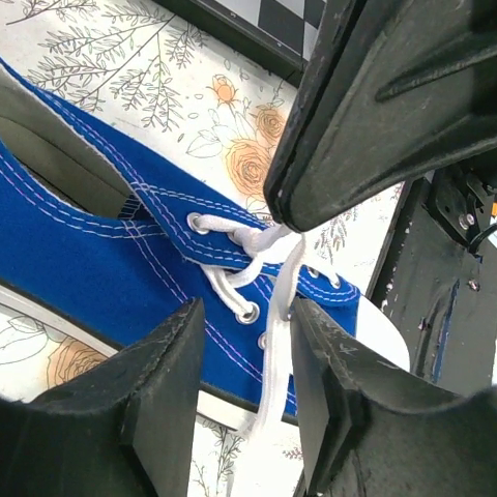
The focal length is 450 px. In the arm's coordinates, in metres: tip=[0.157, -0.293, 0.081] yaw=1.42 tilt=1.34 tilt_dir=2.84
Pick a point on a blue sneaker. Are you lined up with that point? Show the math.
Blue sneaker: pixel (25, 201)
Spot straight below the gripper: (213, 324)
Gap right in the picture ≈ -0.071 m
Gap up in the picture ≈ 0.025 m
Picture right, in the arm's axes = (cos(yaw), sin(yaw)) = (cos(1.42), sin(1.42)) = (0.150, 0.989)
Picture up, in the arm's axes = (-sin(yaw), cos(yaw)) = (-0.989, 0.150)
Move = gap right × picture right + gap up × picture up = -0.071 × (0.150, 0.989) + 0.025 × (-0.989, 0.150) = (-0.035, -0.066) m
Target = tip + move = (0.157, -0.293) + (-0.035, -0.066) = (0.122, -0.359) m
Distance to move = √((-0.035)² + (-0.066)²) = 0.075 m
Lined up (within 0.02 m)? 0.075 ≥ 0.02, so no
